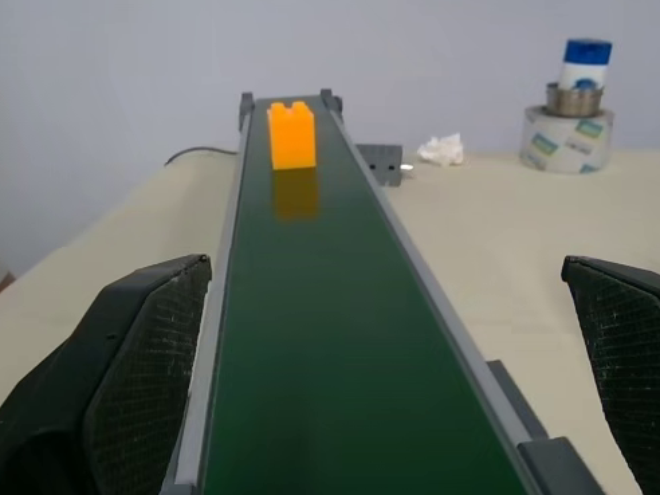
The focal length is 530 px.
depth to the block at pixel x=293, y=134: 33.2 centimetres.
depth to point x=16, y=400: 6.2 centimetres.
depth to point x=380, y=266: 21.4 centimetres.
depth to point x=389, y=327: 17.5 centimetres.
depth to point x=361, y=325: 17.7 centimetres.
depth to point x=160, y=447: 7.7 centimetres.
